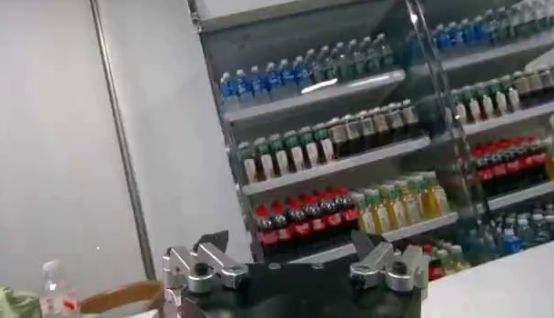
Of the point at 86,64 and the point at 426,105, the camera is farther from the point at 86,64.
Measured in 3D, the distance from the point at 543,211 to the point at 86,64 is 2.7m.
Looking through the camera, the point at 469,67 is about 1.6m away.
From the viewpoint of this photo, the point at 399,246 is 1.4m away.
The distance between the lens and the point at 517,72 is 1.8m.
